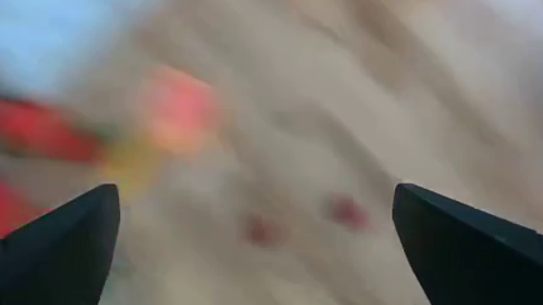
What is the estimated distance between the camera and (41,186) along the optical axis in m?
0.32

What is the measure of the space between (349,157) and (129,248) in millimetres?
196

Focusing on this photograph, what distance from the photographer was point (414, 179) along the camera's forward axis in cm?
35.9

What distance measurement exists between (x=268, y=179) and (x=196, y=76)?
0.350 feet

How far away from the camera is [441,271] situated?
94 millimetres

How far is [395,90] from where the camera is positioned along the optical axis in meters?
0.37

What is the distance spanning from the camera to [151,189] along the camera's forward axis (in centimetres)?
33.3

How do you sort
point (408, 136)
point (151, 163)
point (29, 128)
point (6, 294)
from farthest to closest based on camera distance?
point (408, 136) → point (151, 163) → point (29, 128) → point (6, 294)

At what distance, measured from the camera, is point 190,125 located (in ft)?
0.99

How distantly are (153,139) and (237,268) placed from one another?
4.94 inches

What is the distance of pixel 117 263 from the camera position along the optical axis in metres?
0.32

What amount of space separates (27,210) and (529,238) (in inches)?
13.32

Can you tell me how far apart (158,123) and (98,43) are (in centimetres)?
8.1

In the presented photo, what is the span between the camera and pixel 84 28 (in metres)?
0.31

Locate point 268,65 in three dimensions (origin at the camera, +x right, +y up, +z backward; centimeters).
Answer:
(-0.3, 7.6, -35.7)

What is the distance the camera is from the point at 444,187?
0.36 meters

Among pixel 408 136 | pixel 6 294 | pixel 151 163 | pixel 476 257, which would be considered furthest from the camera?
pixel 408 136

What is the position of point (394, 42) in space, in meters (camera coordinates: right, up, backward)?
(0.108, 0.098, -0.372)

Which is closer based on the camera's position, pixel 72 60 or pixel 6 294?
pixel 6 294

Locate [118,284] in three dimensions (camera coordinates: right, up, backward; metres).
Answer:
(-0.122, -0.105, -0.322)

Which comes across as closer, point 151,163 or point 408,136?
point 151,163

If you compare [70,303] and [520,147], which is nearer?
[70,303]

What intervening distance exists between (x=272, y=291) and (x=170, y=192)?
11.4cm
